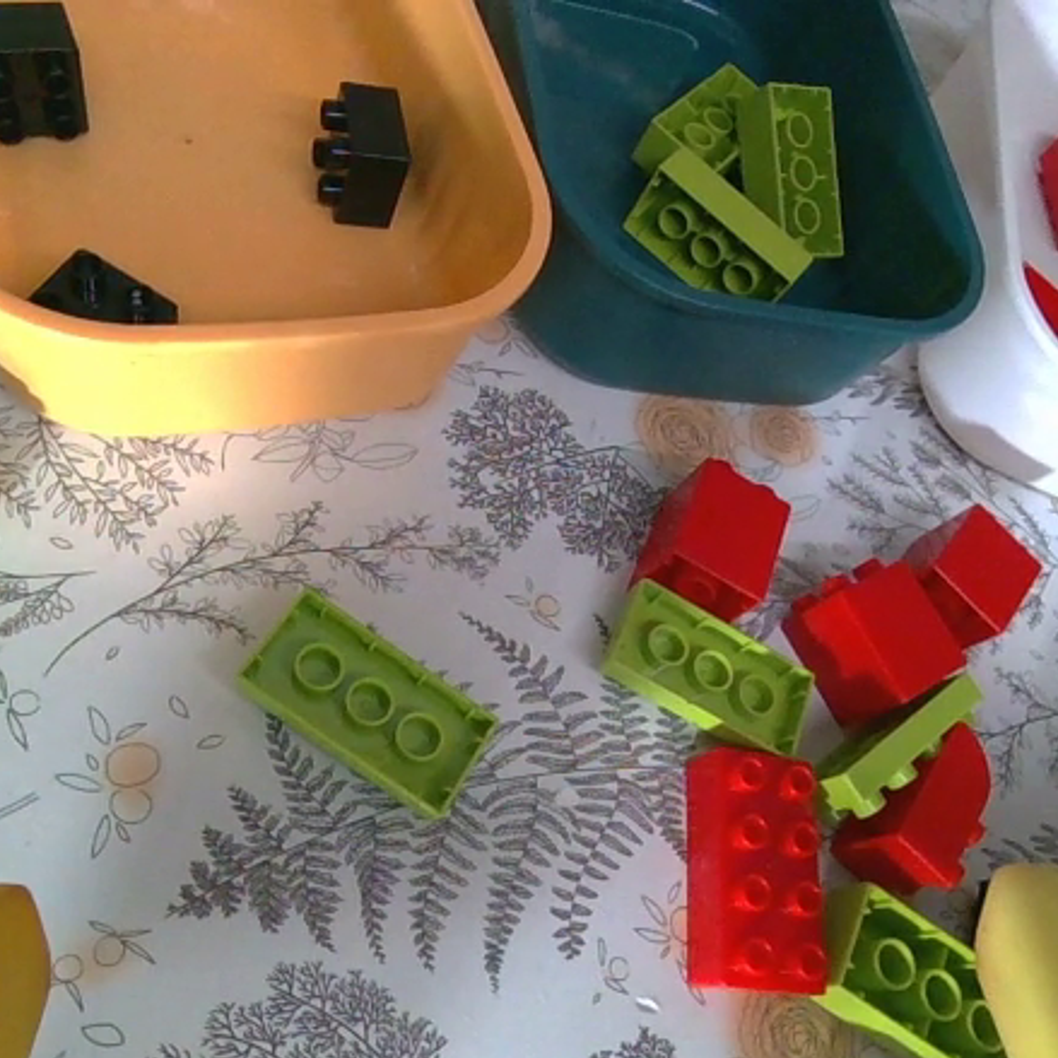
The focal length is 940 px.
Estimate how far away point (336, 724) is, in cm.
24.3
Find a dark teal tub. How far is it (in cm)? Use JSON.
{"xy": [594, 66], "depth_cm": 39.4}
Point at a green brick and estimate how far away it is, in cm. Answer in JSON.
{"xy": [326, 673], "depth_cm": 24.8}
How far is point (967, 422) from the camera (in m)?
0.359
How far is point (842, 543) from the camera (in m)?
0.337
